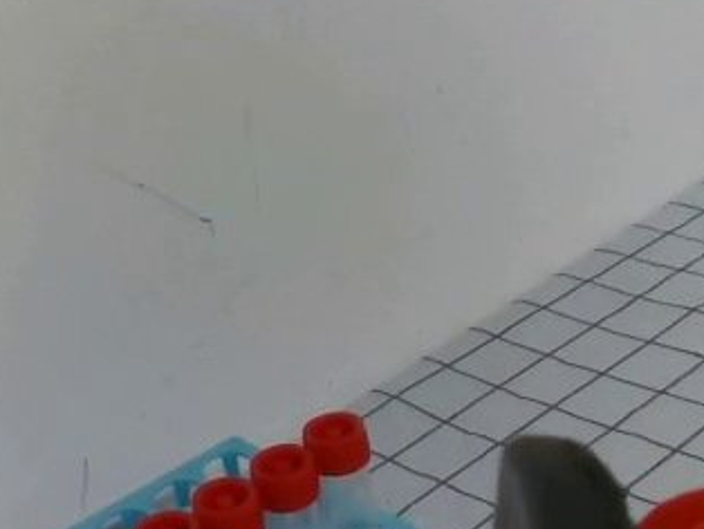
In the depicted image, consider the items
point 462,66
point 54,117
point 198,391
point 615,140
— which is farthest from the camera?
point 615,140

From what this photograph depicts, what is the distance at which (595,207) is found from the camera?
38.25 inches

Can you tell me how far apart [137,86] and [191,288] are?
0.378 ft

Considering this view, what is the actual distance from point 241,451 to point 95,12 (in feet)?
0.76

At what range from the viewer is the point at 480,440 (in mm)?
791

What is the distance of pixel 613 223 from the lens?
992 millimetres

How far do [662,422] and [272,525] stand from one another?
30.0cm

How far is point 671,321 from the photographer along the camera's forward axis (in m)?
0.89

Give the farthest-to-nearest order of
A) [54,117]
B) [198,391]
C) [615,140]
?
[615,140] > [198,391] > [54,117]

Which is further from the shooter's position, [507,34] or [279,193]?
[507,34]

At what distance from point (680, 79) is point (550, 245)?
0.581 feet

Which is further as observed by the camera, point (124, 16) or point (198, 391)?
point (198, 391)

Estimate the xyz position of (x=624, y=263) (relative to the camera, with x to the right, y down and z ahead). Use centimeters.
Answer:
(19.0, -0.1, 98.1)

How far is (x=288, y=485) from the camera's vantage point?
1.841 ft

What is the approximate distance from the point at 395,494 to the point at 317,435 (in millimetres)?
161

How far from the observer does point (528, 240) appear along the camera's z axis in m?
0.92

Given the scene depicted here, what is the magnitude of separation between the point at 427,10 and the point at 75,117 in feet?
0.83

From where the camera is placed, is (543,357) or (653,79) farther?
(653,79)

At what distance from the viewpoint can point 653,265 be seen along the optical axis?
97.2 cm

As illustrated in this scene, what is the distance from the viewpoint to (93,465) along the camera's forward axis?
0.69 metres

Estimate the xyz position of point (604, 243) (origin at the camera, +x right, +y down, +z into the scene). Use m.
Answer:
(0.180, -0.016, 0.997)

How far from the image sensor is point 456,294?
879 millimetres

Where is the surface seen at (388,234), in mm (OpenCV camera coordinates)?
(22, -18, 822)
